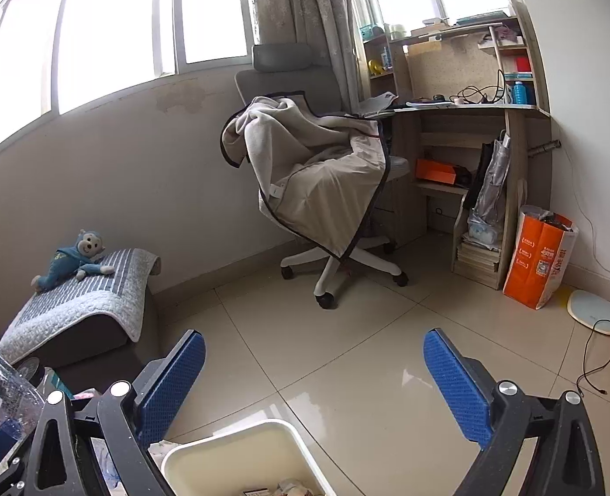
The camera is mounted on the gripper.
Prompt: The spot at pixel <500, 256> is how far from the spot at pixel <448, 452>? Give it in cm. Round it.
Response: 73 cm

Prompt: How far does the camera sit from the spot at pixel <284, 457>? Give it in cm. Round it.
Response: 34 cm

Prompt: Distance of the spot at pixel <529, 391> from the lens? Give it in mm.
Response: 450 mm

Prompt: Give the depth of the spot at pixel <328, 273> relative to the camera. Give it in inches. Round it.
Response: 41 in

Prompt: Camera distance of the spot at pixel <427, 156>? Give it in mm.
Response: 1289 mm

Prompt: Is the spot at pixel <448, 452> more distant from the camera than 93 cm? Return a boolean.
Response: False

